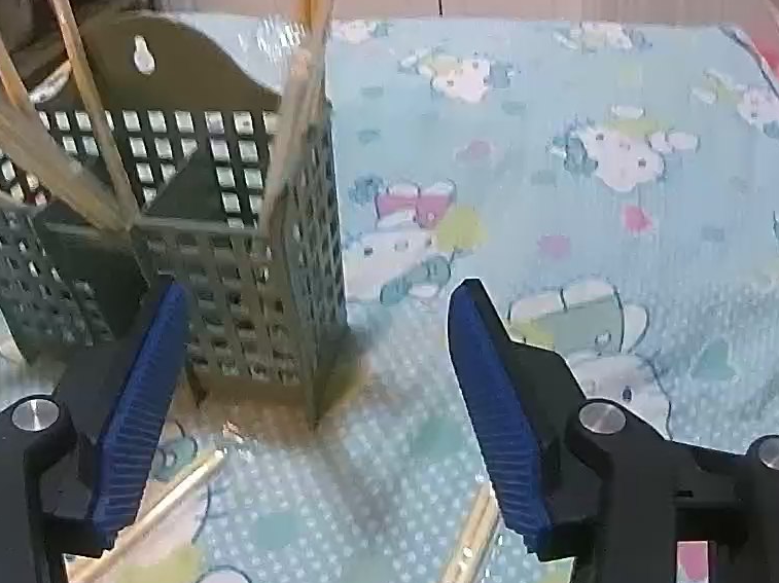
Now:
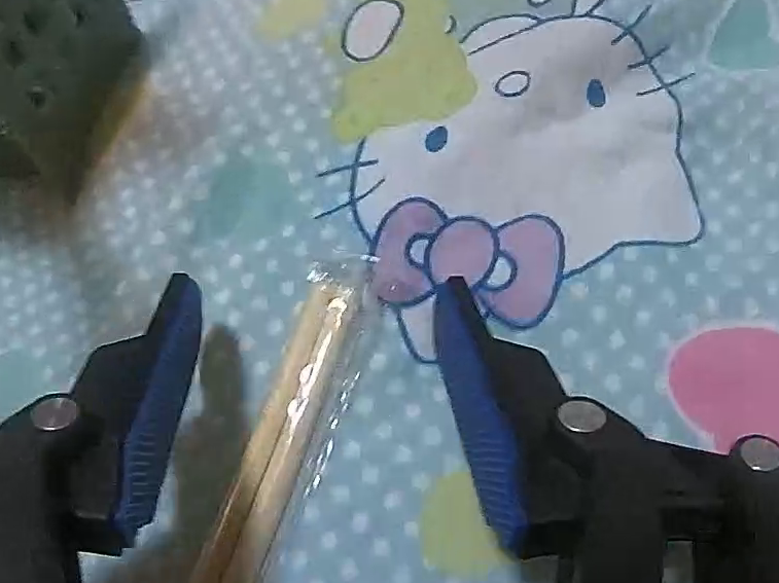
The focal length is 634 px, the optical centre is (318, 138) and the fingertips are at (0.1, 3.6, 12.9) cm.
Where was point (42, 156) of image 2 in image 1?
[311, 398]
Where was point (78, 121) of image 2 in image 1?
[323, 379]
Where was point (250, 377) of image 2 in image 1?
[443, 532]
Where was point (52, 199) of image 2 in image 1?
[300, 422]
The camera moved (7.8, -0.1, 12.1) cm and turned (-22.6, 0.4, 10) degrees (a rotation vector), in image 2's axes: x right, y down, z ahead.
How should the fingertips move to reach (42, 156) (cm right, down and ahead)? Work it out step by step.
In image 1: (311, 398)
Lens distortion: too large to triangulate
Depth ≈ 15.6 cm
Right of the camera ≈ -7.3 cm
Down from the camera ≈ 0.5 cm
From the fingertips = (right, down, depth) - fingertips = (-7.3, 0.5, 15.6) - (0.1, 3.6, 12.9) = (-7.4, -3.1, 2.7) cm
Between the fingers? no
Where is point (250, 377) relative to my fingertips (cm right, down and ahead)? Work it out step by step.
In image 1: (443, 532)
Lens distortion: too large to triangulate
Depth ≈ 12.2 cm
Right of the camera ≈ -1.4 cm
Down from the camera ≈ 4.9 cm
From the fingertips = (right, down, depth) - fingertips = (-1.4, 4.9, 12.2) - (0.1, 3.6, 12.9) = (-1.5, 1.3, -0.7) cm
Between the fingers? yes
